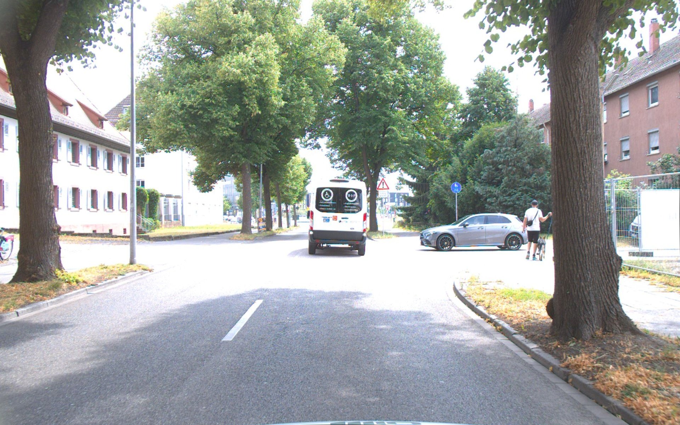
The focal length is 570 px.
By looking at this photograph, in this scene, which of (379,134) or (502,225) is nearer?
(502,225)

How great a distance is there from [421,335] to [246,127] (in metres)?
29.0

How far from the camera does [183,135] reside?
29344mm

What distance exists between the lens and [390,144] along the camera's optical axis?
39.3 m

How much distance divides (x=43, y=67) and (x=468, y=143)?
31.0 meters

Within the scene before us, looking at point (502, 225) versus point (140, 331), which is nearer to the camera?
point (140, 331)

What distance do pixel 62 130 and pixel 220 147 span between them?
11.4 m

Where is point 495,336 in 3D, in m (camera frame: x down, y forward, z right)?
(1.51, 7.11, 1.86)

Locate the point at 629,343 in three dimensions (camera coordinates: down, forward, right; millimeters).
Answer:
(1284, 5721, 2840)

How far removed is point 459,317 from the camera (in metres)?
8.29

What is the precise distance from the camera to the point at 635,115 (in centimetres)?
3690

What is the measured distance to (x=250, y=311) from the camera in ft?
28.3

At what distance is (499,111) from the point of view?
44.8 meters

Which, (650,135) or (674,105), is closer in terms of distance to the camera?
(674,105)

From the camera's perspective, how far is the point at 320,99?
3740 centimetres

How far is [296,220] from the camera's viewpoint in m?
79.0

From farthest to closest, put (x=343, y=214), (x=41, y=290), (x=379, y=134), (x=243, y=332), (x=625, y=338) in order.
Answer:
1. (x=379, y=134)
2. (x=343, y=214)
3. (x=41, y=290)
4. (x=243, y=332)
5. (x=625, y=338)

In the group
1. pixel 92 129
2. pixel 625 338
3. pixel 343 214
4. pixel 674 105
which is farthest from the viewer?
pixel 92 129

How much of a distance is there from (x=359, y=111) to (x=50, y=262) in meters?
34.9

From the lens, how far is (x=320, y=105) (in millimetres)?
38152

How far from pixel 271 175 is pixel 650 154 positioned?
28.3 m

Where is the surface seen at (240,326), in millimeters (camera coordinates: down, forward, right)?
(1468, 7527, -1383)

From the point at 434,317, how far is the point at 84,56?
28.0 feet
